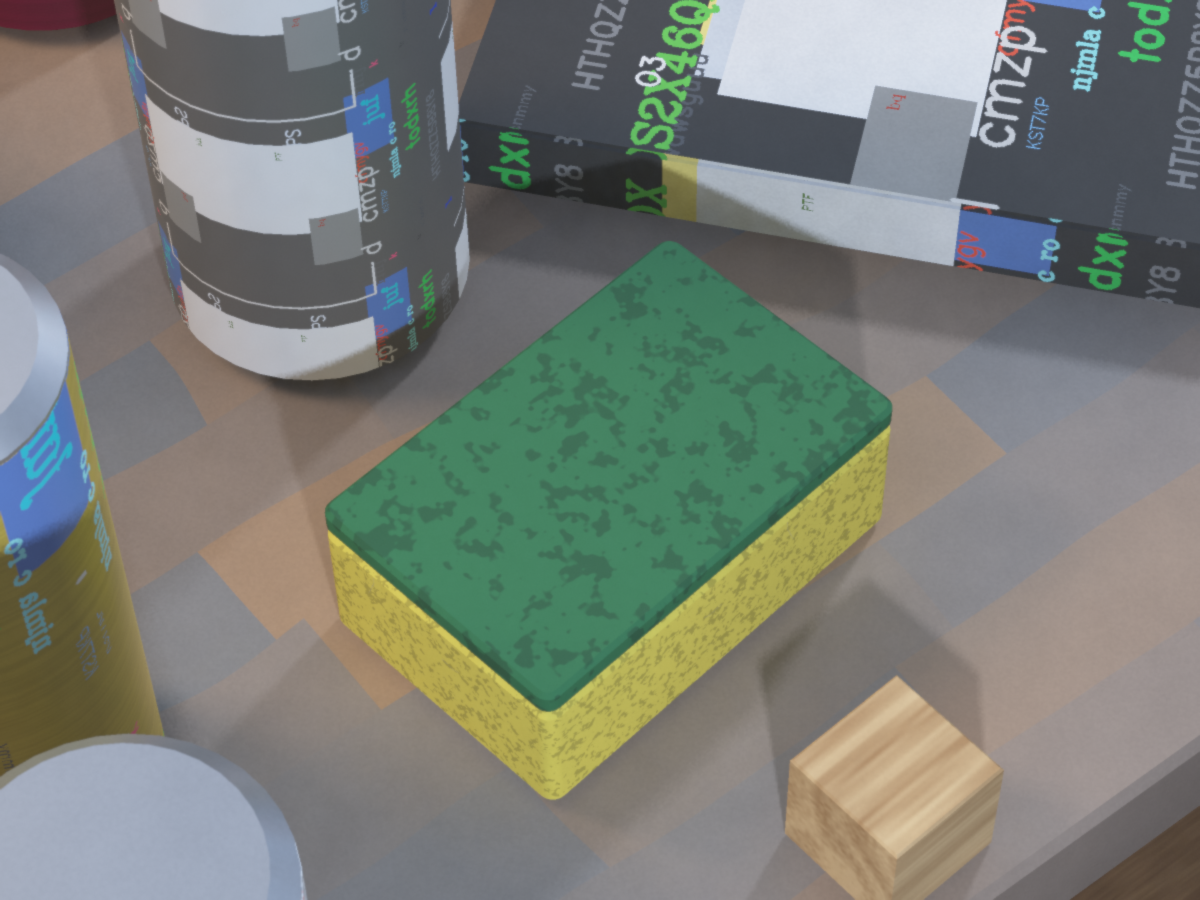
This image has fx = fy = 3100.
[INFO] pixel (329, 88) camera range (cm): 58
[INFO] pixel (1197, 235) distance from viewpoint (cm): 65
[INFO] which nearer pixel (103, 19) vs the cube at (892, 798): cube at (892, 798)
